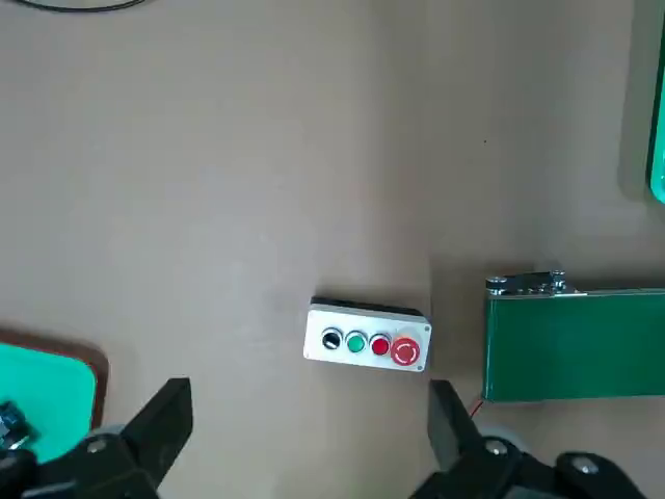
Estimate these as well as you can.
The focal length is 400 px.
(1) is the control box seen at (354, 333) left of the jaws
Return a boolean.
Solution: false
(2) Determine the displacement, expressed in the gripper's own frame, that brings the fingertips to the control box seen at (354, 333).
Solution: 3.0 cm right, 10.3 cm down and 38.0 cm forward
